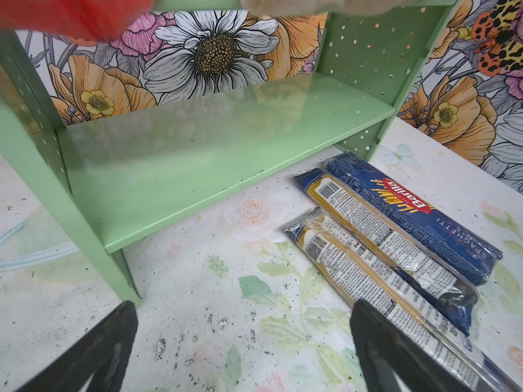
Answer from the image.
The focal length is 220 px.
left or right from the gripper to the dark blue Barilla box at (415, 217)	Right.
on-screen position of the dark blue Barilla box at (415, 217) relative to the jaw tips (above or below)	Above.
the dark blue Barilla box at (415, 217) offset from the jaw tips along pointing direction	0.227 metres.
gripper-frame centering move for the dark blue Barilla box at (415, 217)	0.273 metres to the right, 0.106 metres down.
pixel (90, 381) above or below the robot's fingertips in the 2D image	Below.
